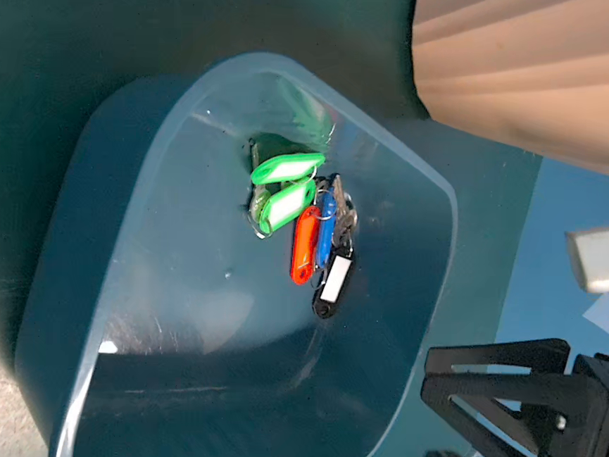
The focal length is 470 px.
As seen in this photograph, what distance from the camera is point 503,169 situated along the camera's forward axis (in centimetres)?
55.8

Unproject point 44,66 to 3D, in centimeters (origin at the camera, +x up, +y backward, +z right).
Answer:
(5.3, -14.7, -9.1)

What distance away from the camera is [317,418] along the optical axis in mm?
310

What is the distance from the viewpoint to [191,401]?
25.6 centimetres

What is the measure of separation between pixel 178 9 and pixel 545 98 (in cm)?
21.0

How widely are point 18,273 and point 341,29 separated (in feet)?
0.686

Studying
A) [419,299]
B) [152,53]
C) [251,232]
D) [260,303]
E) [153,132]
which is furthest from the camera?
[419,299]

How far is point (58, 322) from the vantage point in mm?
138

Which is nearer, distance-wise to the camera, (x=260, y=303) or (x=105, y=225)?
(x=105, y=225)

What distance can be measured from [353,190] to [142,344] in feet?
0.529

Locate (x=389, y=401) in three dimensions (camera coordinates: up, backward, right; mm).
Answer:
(-96, -314, 46)

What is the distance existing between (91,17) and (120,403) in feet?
0.533

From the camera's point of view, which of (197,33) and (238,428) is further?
(238,428)

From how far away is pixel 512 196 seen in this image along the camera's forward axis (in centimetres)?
60.9

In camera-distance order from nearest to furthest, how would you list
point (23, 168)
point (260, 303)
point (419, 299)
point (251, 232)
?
point (23, 168)
point (251, 232)
point (260, 303)
point (419, 299)

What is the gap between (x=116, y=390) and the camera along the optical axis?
21.5 cm

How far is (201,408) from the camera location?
10.17 inches

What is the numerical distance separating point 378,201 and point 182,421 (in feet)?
0.559

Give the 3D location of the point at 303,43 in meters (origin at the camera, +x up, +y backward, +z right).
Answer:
(0.092, -0.251, -0.002)

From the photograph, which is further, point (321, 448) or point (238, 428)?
point (321, 448)

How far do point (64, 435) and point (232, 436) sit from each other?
0.141 metres

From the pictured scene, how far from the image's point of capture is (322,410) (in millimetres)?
317

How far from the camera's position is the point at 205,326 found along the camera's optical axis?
0.251m
